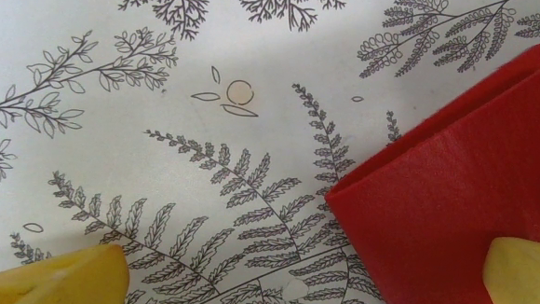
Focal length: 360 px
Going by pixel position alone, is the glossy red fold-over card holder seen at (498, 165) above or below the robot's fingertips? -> above
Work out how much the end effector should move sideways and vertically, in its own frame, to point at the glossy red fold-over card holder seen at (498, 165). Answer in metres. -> 0.049 metres to the right, 0.023 metres up
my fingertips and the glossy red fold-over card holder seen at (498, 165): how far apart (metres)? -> 0.055 metres
